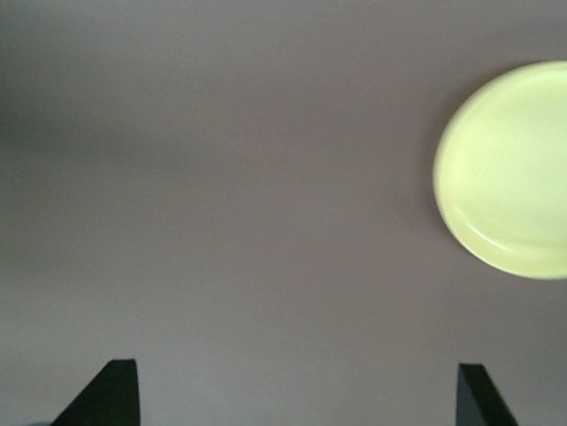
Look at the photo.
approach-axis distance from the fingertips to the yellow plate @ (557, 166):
28 centimetres.
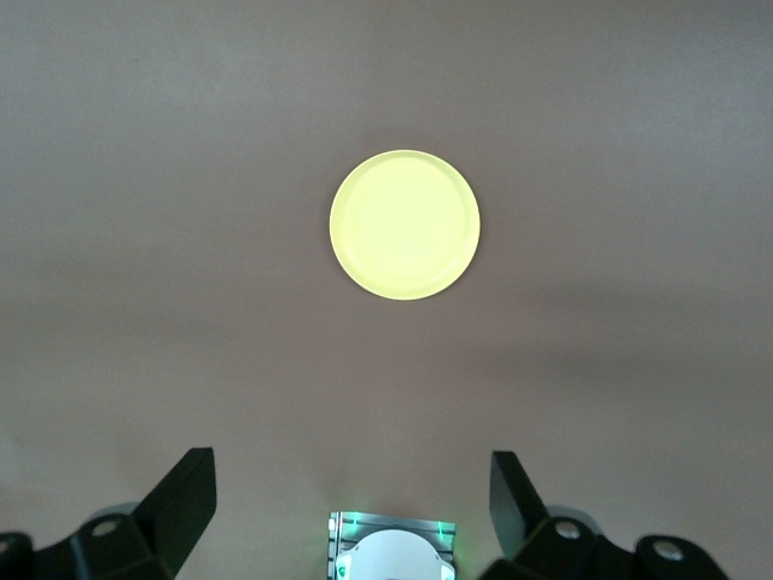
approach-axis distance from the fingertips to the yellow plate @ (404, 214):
43 centimetres.
